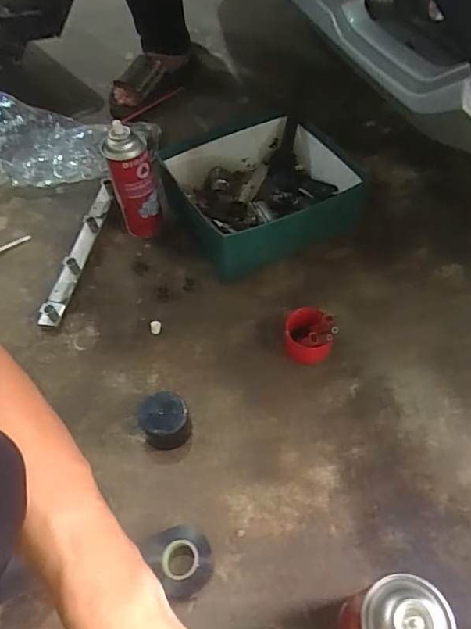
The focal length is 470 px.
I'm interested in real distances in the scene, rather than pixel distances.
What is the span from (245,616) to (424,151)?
2.690ft

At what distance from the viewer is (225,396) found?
635 millimetres

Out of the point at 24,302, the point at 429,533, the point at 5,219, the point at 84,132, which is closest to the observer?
the point at 429,533

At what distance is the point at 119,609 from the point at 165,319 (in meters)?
0.465

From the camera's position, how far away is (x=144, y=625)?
28.0cm

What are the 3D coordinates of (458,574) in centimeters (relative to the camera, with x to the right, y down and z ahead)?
(24.1, 28.1, 49.2)

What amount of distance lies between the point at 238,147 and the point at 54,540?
712 mm

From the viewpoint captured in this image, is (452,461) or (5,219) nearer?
(452,461)

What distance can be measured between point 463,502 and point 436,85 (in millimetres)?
473

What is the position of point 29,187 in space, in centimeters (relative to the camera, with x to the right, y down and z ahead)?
(-38.9, -23.9, 91.0)

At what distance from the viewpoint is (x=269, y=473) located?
57.0cm

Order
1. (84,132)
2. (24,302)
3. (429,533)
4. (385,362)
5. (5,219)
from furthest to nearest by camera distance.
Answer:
(84,132)
(5,219)
(24,302)
(385,362)
(429,533)

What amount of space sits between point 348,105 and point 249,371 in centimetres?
82.2

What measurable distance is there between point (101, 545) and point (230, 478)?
11.14 inches

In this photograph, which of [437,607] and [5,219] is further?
[5,219]

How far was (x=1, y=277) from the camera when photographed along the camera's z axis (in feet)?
2.613

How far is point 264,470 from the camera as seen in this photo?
1.874ft

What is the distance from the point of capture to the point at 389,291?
2.375ft

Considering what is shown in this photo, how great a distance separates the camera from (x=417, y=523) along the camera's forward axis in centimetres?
52.3

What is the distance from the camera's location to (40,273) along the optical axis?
30.68 inches

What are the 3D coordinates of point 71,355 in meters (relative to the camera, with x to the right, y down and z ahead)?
(-0.237, 0.059, 0.692)

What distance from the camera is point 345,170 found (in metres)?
0.814

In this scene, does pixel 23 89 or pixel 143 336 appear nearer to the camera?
pixel 143 336
